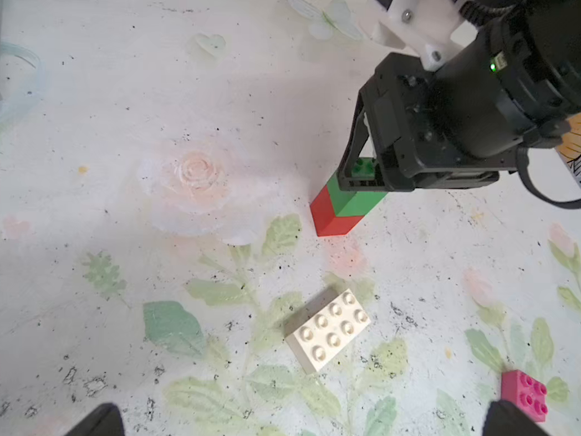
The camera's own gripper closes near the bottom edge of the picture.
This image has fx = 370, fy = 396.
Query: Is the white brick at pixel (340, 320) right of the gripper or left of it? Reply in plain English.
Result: Relative to the end effector, the white brick at pixel (340, 320) falls on the right.
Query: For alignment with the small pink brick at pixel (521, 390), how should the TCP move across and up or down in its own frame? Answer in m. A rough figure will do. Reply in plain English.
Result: In the end effector's frame, pointing the fingers straight at the small pink brick at pixel (521, 390) calls for a shift of 0.19 m to the right and 0.20 m down.
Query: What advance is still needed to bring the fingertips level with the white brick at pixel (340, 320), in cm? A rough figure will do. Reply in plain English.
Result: The approach-axis offset between the TCP and the white brick at pixel (340, 320) is 17 cm.
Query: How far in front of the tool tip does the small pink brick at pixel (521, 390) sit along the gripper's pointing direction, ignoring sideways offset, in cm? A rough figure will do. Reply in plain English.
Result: Moving straight along its axis, the tool tip reaches the level of the small pink brick at pixel (521, 390) after 17 cm.
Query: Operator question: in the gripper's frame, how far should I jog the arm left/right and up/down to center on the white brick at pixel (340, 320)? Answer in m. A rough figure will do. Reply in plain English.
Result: In the gripper frame, pointing the fingers straight at the white brick at pixel (340, 320) calls for a shift of 0.03 m to the right and 0.12 m down.
